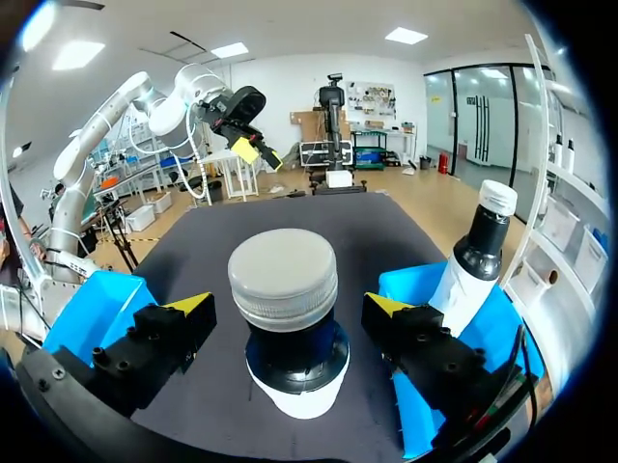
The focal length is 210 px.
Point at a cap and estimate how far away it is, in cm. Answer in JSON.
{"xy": [282, 272], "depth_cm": 6.5}
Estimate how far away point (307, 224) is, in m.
0.49
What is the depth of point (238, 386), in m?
0.17
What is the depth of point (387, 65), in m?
3.09
